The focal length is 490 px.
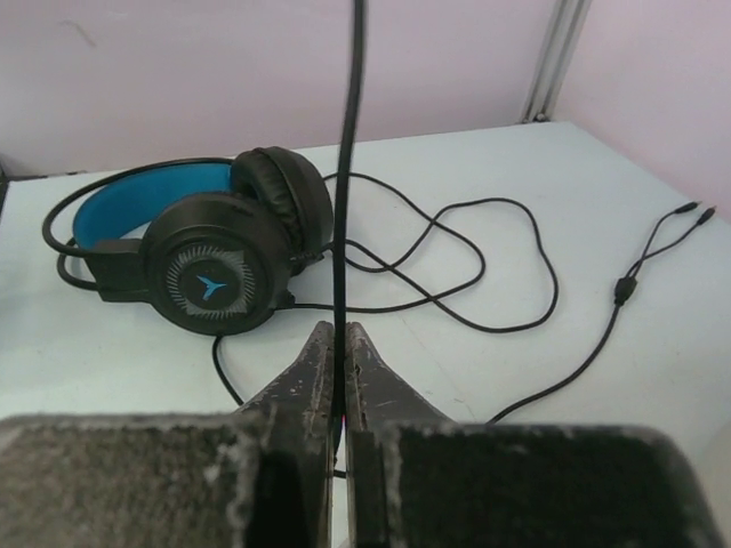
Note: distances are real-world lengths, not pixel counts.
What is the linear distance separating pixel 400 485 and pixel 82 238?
0.386m

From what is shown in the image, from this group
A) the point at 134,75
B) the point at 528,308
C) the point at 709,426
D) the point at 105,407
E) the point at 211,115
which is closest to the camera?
the point at 105,407

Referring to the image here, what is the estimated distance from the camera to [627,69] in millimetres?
621

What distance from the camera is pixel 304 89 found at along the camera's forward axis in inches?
24.11

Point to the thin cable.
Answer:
(345, 161)

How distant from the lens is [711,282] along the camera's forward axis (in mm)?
457

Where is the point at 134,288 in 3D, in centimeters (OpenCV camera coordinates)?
(-15.4, 0.9, 31.8)

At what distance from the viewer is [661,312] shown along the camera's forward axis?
16.53 inches

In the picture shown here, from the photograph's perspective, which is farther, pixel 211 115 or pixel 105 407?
pixel 211 115

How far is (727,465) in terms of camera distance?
0.248m

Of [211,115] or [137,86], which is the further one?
[211,115]

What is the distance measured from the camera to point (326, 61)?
60.0cm

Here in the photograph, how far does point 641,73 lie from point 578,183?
16.7cm

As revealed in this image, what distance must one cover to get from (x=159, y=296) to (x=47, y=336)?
0.327ft

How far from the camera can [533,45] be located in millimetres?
697

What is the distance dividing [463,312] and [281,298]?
0.483ft

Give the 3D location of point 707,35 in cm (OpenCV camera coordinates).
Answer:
(35.9, -25.1, 53.1)

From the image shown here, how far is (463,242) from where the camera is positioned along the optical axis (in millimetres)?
467
